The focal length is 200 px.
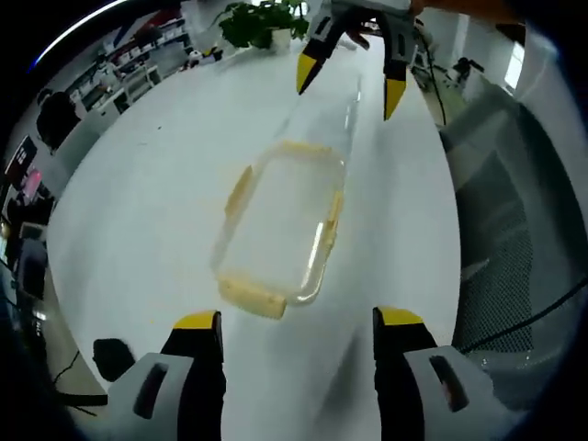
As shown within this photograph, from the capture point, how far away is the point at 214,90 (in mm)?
401

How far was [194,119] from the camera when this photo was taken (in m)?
0.33

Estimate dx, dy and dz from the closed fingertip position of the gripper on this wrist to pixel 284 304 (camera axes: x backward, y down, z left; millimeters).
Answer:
(-35, 22, 10)

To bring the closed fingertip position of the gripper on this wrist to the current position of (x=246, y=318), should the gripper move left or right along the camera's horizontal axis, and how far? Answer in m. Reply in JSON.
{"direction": "left", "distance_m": 0.045}

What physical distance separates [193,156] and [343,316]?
11.80 inches

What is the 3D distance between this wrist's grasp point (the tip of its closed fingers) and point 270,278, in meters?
0.06

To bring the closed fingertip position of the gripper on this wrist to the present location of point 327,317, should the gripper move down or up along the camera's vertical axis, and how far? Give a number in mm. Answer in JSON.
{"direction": "down", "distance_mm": 33}

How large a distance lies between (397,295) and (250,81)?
1.795ft

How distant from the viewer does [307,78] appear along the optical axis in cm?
17.2

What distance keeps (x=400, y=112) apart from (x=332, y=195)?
0.26 meters

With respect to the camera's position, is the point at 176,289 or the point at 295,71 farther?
the point at 295,71

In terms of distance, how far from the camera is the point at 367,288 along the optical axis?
6.47 inches

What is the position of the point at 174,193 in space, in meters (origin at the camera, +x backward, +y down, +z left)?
(-0.233, -0.039, 0.176)

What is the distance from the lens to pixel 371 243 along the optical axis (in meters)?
0.18

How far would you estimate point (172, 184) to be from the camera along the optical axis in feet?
0.79

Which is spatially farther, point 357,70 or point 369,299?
point 357,70

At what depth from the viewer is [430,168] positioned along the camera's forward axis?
23.0cm

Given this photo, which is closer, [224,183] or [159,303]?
[159,303]

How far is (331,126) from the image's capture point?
277 mm

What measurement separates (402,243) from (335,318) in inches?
4.03

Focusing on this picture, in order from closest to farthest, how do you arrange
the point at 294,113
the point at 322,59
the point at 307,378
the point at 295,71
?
the point at 307,378
the point at 322,59
the point at 294,113
the point at 295,71

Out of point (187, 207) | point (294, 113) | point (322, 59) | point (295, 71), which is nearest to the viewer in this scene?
point (322, 59)

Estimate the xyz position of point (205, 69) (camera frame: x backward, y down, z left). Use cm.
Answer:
(-57.0, -64.9, 39.9)

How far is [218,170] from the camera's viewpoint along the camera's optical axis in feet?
0.80

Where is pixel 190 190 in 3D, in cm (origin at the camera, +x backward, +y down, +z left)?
(-23.2, -4.1, 14.6)

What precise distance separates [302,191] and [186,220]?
5.68 inches

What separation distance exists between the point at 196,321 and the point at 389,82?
0.25 m
